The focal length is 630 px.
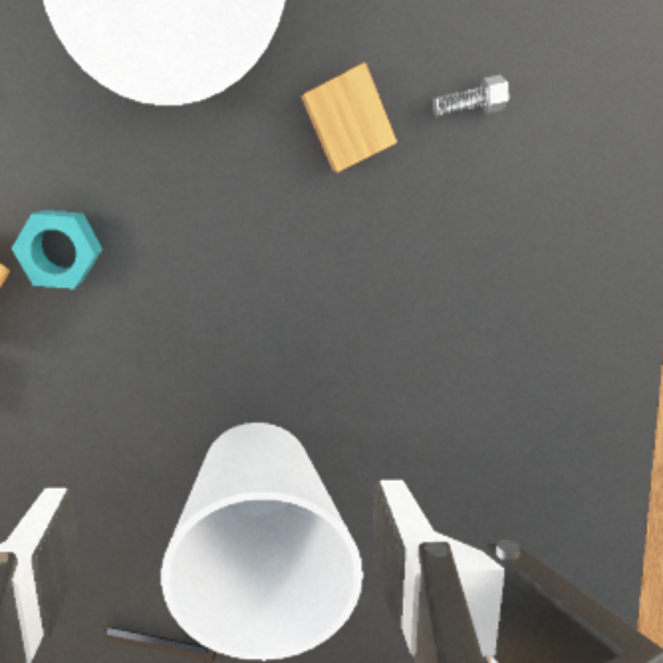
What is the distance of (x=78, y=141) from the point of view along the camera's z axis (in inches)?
10.76

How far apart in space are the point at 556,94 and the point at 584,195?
0.05 metres

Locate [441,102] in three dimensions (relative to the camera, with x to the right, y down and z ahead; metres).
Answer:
(0.046, -0.098, 0.284)

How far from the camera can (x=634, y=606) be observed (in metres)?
0.39

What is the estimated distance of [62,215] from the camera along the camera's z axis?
26.8cm

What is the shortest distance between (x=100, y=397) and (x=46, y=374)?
29 millimetres

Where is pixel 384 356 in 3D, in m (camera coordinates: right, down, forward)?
(0.025, 0.013, 0.323)

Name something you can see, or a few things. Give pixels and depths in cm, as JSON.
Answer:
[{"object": "cup", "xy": [261, 550], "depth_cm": 31.2}, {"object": "nut", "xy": [38, 259], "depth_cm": 27.5}, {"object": "bolt", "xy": [475, 98], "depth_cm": 28.5}]

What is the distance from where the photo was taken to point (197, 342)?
0.31 m

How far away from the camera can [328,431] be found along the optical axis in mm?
331

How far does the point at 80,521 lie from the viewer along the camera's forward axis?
12.85 inches

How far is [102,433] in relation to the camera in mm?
314

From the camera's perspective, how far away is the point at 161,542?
0.34m
